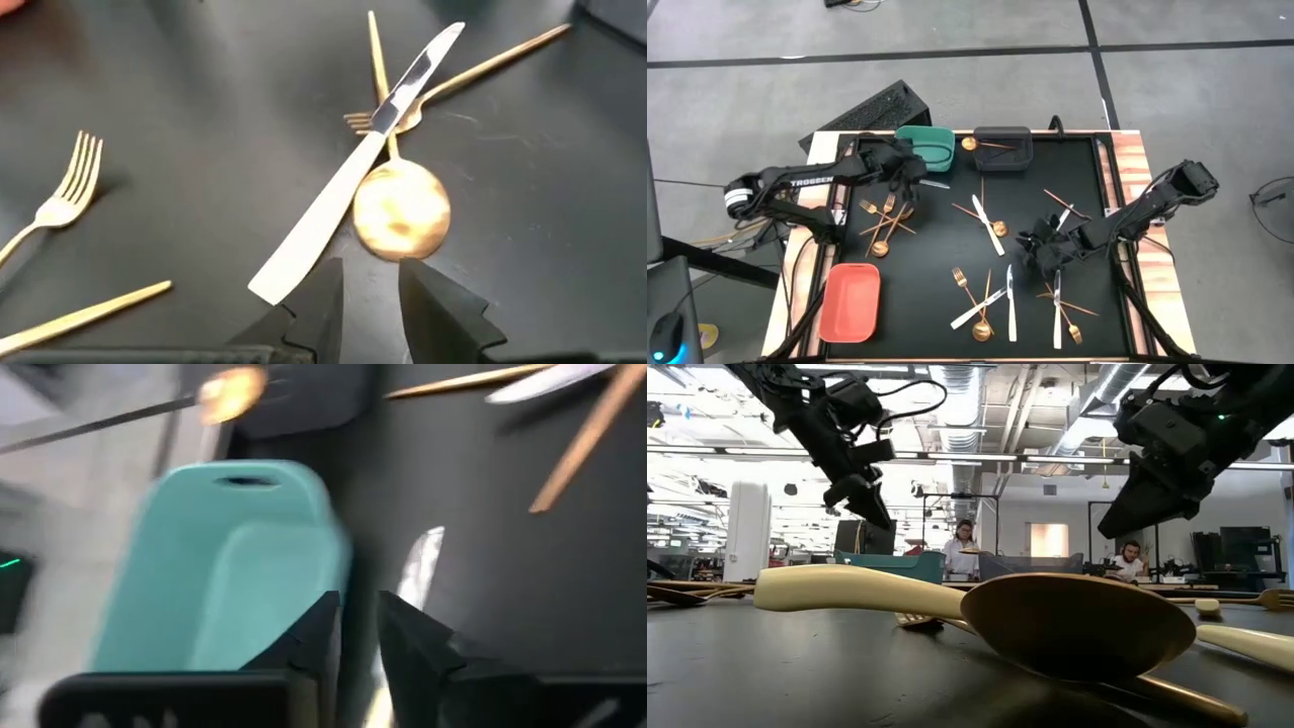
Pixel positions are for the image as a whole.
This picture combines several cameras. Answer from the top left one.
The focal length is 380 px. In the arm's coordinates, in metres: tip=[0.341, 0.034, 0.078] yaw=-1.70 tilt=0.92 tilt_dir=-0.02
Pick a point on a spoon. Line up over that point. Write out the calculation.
Spoon: pixel (401, 212)
Spot straight below the gripper: (388, 335)
Gap right in the image: about 0.011 m
Gap up in the image: about 0.060 m
Image right, in the arm's axes = (cos(yaw), sin(yaw)) = (cos(-1.70), sin(-1.70)) = (-0.129, -0.992)
Image up, in the arm's axes = (-sin(yaw), cos(yaw)) = (0.992, -0.129)
Move = gap right * image right + gap up * image up = 0.011 * (-0.129, -0.992) + 0.060 * (0.992, -0.129) = (0.058, -0.019) m
New position = tip + move = (0.341, 0.034) + (0.058, -0.019) = (0.399, 0.015) m
Length of the move = sqrt(0.058^2 + (-0.019)^2) = 0.061 m
Lined up before the move (within 0.02 m)? 0.061 >= 0.02, so no
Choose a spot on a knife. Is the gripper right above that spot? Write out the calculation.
Knife: pixel (350, 172)
Spot straight below the gripper: (388, 335)
Gap right in the image: about -0.015 m
Gap up in the image: about 0.083 m
Image right, in the arm's axes = (cos(yaw), sin(yaw)) = (cos(-1.70), sin(-1.70)) = (-0.129, -0.992)
Image up, in the arm's axes = (-sin(yaw), cos(yaw)) = (0.992, -0.129)
Move = gap right * image right + gap up * image up = -0.015 * (-0.129, -0.992) + 0.083 * (0.992, -0.129) = (0.084, 0.004) m
New position = tip + move = (0.341, 0.034) + (0.084, 0.004) = (0.425, 0.038) m
Length of the move = sqrt(0.084^2 + 0.004^2) = 0.084 m
Lined up (within 0.02 m)? 0.084 >= 0.02, so no
